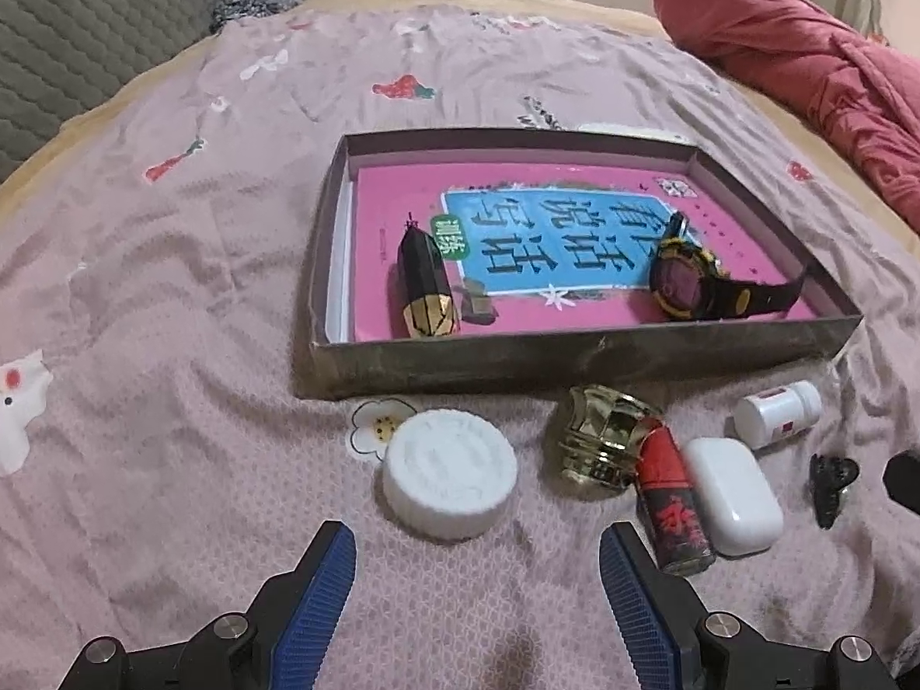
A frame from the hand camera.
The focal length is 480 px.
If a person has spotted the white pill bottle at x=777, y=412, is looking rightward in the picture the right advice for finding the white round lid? no
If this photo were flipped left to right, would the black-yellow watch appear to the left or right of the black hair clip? right
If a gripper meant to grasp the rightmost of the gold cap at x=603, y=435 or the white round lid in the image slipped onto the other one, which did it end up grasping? the white round lid
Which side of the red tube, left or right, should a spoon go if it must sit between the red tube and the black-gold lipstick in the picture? left
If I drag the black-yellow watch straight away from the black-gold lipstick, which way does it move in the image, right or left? right
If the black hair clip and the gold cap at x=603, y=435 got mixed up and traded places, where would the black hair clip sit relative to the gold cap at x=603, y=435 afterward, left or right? left
